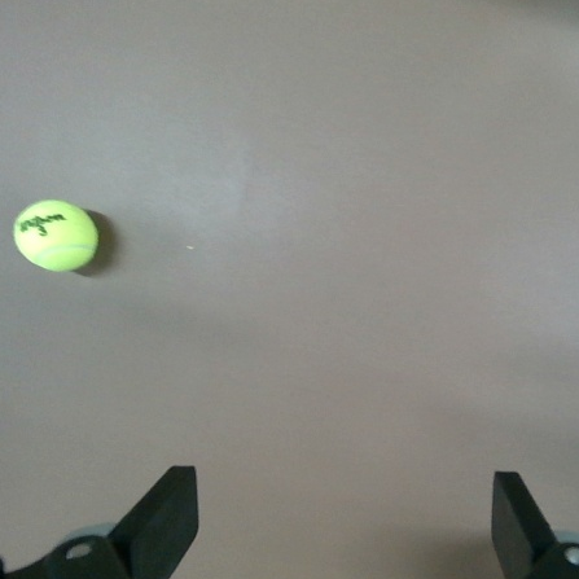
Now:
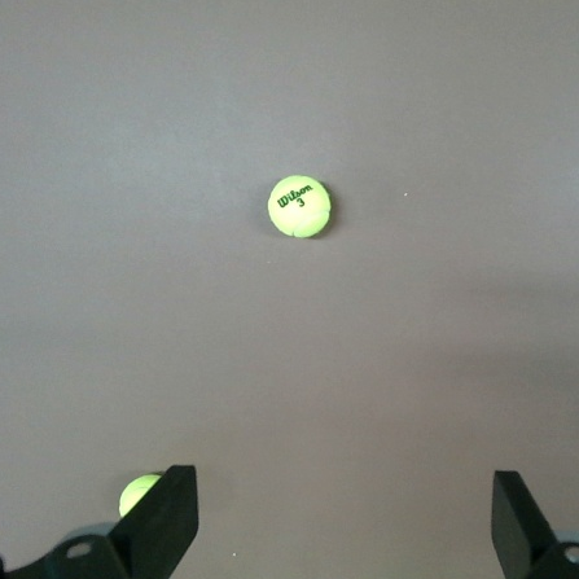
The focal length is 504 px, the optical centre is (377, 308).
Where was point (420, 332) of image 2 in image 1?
[180, 404]
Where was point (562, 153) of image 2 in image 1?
[371, 237]
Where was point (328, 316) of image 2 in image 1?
[81, 364]
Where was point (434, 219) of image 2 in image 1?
[216, 281]
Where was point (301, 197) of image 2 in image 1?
[44, 225]
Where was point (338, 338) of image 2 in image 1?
[88, 392]
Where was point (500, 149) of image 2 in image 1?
[302, 219]
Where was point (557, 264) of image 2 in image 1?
[347, 361]
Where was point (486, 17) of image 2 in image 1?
[310, 74]
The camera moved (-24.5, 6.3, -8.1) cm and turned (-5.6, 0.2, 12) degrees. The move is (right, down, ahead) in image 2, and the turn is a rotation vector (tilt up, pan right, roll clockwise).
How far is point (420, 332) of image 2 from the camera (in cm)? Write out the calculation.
Same point in image 1: (180, 404)
Lens distortion: small
With the camera's turn undone = (180, 404) rotated by (5.6, -0.2, -12) degrees = (200, 392)
Parallax in x = 200 − 420 = -220 px
Pixels from centre = 200 − 377 = -177 px
Depth = (focal length × move right − pixels from centre × move ahead) / parallax = (504 × (-24.5) − (-177) × (-8.1)) / (-220) = (-12348 − 1433.7) / (-220) = -13781.7 / (-220) = 62.6 cm
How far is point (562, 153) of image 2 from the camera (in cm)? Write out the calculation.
Same point in image 1: (371, 237)
Lens distortion: small
With the camera's turn undone = (371, 237) rotated by (5.6, -0.2, -12) degrees = (349, 189)
Parallax in x = 349 − 562 = -213 px
Pixels from centre = 349 − 377 = -28 px
Depth = (focal length × move right − pixels from centre × move ahead) / parallax = (504 × (-24.5) − (-28) × (-8.1)) / (-213) = (-12348 − 226.8) / (-213) = -12574.8 / (-213) = 59.0 cm
